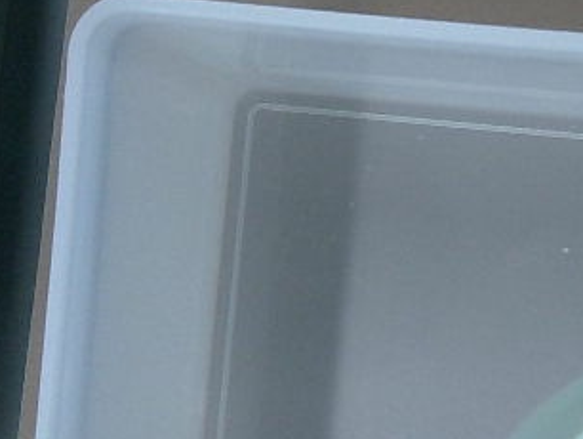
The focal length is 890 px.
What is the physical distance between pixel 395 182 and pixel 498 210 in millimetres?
36

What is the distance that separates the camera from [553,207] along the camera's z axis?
11.31 inches

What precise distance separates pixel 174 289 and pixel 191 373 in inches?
1.50

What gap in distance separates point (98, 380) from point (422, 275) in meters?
0.11

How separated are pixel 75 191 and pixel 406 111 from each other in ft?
0.40

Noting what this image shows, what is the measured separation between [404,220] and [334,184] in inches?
1.07

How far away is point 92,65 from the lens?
21.6cm

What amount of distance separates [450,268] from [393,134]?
0.161 feet

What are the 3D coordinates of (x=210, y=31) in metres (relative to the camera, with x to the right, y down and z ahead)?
(-0.019, -0.045, 0.216)

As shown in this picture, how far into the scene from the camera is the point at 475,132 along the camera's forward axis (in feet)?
0.96

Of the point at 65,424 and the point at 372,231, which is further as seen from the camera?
the point at 372,231

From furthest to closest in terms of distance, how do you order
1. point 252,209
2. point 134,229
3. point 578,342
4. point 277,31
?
point 252,209 > point 578,342 > point 134,229 > point 277,31

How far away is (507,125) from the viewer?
0.29 meters

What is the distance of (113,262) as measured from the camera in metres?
0.24

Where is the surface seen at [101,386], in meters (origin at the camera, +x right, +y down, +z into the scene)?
(-0.049, 0.043, 0.240)

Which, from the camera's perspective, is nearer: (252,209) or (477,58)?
(477,58)

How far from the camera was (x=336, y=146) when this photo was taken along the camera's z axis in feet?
0.99

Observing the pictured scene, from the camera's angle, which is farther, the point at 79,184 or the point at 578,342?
the point at 578,342

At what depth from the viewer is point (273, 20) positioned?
20.3cm

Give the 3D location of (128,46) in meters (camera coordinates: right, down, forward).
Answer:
(-0.040, -0.043, 0.222)

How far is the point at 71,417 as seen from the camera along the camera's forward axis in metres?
0.22

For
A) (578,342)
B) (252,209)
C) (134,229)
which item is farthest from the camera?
(252,209)

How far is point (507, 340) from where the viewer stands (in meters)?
0.29
